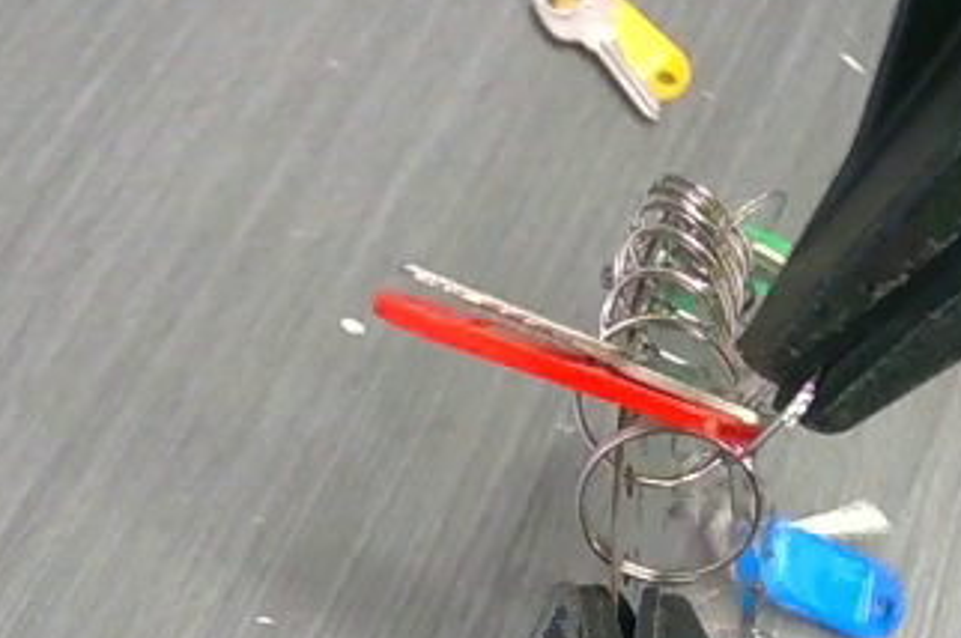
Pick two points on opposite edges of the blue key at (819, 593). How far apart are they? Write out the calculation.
Physical size ≈ 2.2 cm
Opposite edges: (808, 620), (841, 546)
Size in the image = √((841 − 808)² + (620 − 546)²) = 81 px
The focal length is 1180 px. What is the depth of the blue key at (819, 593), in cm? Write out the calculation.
Distance = focal length × physical size / size in the image = 1180 × 2.2 / 81 = 32.0 cm
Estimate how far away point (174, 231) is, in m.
0.304
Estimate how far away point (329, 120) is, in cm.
32.5
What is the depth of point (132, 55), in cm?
31.7
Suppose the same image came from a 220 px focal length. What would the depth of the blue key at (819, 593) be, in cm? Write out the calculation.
Distance = focal length × physical size / size in the image = 220 × 2.2 / 81 = 6.0 cm
